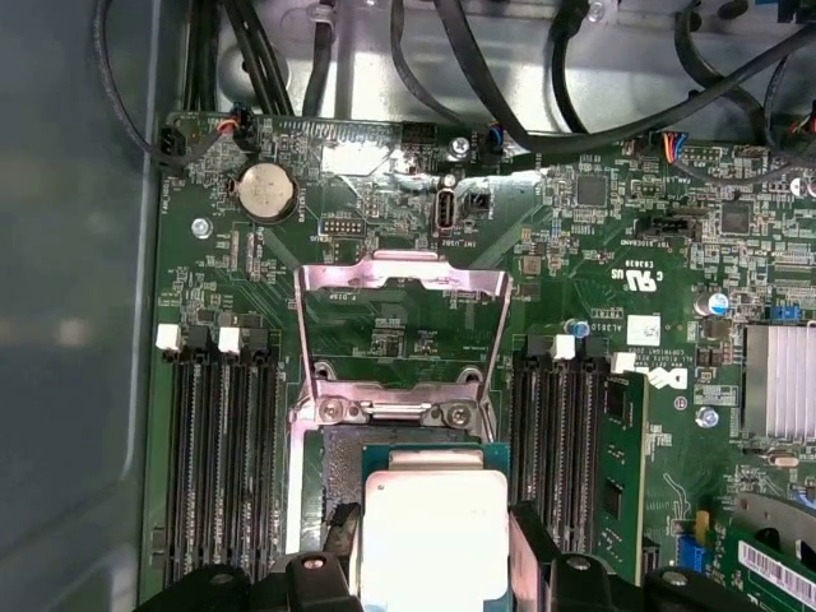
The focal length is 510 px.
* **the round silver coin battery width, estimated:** 20 millimeters
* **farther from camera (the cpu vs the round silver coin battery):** The round silver coin battery
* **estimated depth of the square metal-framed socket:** 182 millimeters
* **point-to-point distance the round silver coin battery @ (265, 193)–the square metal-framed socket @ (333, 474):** 105 millimeters
